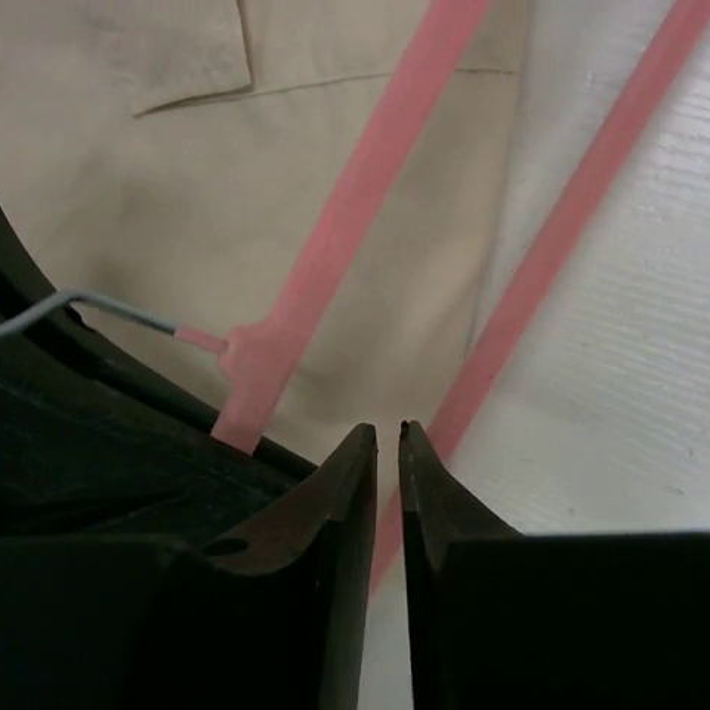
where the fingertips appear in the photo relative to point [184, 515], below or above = above
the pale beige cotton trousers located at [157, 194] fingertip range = 16 centimeters
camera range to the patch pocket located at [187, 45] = 21 centimeters
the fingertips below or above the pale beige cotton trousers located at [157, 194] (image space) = below
